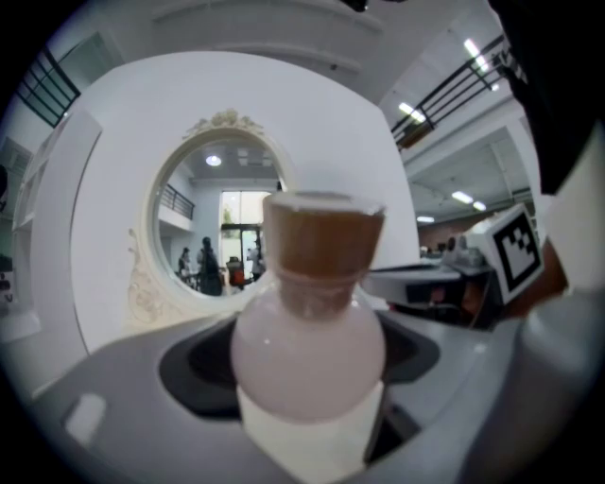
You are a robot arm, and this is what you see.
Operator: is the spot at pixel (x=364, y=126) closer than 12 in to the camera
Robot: no
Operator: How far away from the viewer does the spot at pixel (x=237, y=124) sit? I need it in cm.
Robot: 38.0
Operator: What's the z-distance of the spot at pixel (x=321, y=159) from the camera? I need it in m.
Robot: 0.513
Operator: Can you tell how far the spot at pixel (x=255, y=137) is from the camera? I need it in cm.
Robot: 40.5
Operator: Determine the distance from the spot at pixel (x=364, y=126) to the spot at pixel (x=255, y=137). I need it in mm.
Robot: 600
